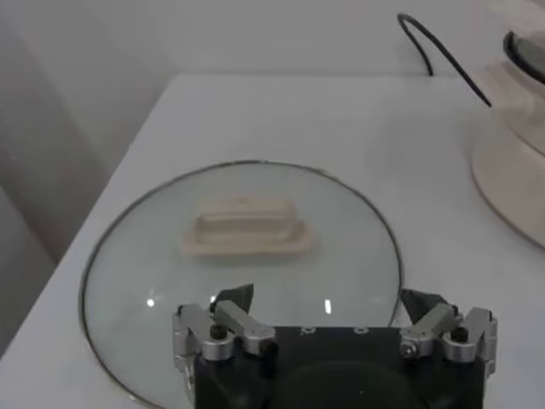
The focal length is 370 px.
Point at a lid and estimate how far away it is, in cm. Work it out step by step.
Pixel: (323, 265)
Edge pixels: (84, 331), (378, 212)
Span in pixels = √((378 − 84)² + (331 − 212)²) = 317 px
Real span ≈ 28.8 cm
Distance = focal length × real span / span in pixels = 370 × 28.8 / 317 = 33.6 cm
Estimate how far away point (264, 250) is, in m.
0.317
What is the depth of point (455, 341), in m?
0.151
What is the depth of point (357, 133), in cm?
52.1
